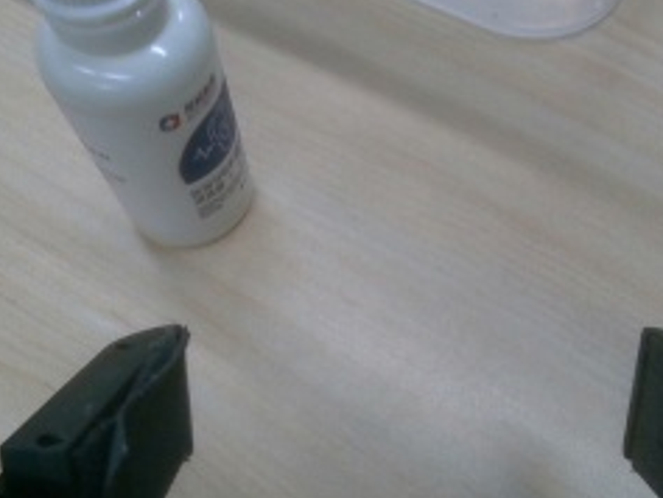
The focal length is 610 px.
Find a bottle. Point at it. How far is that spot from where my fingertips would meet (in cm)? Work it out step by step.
Where the fingertips would meet: at (399, 354), depth ≈ 11.2 cm
Bottle: at (158, 116), depth ≈ 10.2 cm
Ahead = object depth − fingertip depth = 10.2 − 11.2 = -1.0 cm
Right of the fingertips ≈ -4.1 cm
Down from the fingertips ≈ -4.1 cm
Distance = √(ahead² + right² + down²) = √((-1.0)² + (-4.1)² + (-4.1)²) = 5.9 cm
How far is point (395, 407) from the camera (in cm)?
12.9
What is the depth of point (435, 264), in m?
0.142
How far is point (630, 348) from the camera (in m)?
0.134
